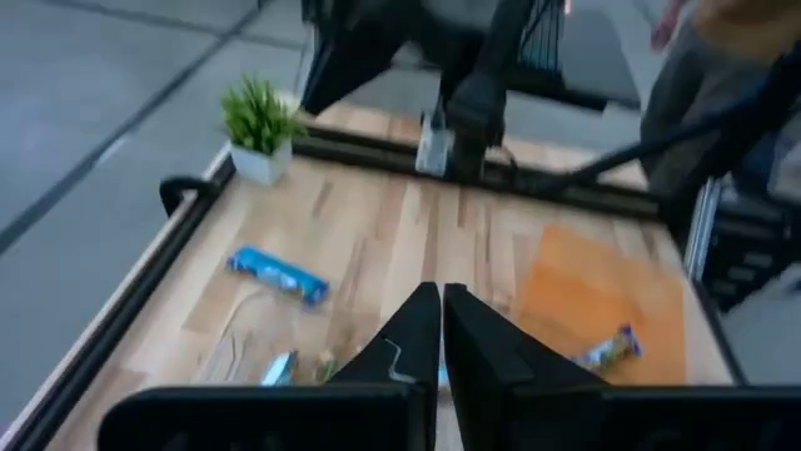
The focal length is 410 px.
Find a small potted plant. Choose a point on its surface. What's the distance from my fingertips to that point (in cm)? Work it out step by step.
Where the fingertips would meet: pixel (441, 300), depth ≈ 11.0 cm
Small potted plant: pixel (263, 120), depth ≈ 54.7 cm
Forward = object depth - fingertip depth = 54.7 - 11.0 = 43.7 cm
Right of the fingertips ≈ -20.0 cm
Down from the fingertips ≈ -16.6 cm
Total distance = √(forward² + right² + down²) = √(43.7² + (-20.0)² + (-16.6)²) = 50.8 cm
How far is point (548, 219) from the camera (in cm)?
65.8
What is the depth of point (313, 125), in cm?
72.0
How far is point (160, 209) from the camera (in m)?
1.63
